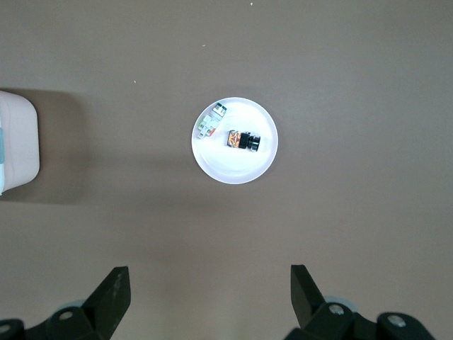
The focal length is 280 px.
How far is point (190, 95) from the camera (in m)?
0.593
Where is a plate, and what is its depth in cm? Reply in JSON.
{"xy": [231, 166], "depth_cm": 60.9}
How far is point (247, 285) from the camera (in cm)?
65.1
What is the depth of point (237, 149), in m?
0.603
